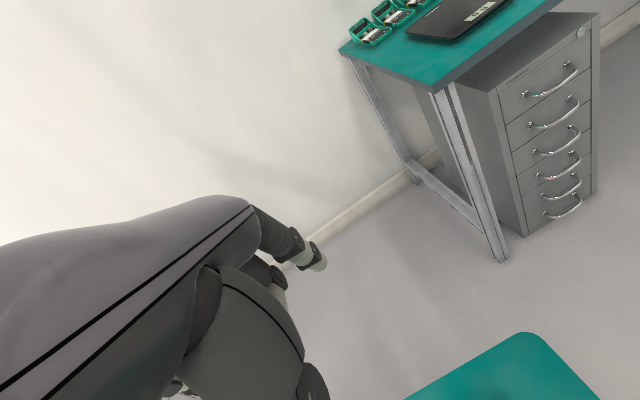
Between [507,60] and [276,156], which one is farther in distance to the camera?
[276,156]

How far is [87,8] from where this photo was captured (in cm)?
84.3

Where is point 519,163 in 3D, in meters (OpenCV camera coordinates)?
(0.559, -0.102, 0.813)

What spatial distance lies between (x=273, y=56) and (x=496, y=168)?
82.4 centimetres

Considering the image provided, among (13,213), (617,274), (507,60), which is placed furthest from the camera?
(13,213)

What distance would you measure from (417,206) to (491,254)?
40.8 centimetres

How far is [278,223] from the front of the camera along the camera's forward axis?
0.492 feet

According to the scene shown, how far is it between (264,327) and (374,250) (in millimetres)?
1319

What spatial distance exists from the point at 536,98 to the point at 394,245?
0.774 metres

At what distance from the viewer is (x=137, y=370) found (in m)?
0.049

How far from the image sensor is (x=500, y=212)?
3.456ft

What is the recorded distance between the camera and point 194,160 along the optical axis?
1.160 m

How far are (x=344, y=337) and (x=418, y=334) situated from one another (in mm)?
296

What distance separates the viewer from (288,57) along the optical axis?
3.438 feet

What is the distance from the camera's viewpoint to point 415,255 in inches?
47.87

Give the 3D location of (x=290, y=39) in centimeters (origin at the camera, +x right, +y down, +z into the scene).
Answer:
(-10.4, -56.3, 101.9)

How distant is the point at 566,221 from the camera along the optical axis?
98.2 cm

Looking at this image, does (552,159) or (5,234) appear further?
(5,234)

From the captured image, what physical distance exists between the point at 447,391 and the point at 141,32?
115.8cm

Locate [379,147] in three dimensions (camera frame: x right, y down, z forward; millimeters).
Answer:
(276, -244, 1349)

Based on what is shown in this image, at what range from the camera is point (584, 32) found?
640 mm

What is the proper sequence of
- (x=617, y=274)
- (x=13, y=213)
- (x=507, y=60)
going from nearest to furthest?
(x=507, y=60)
(x=617, y=274)
(x=13, y=213)
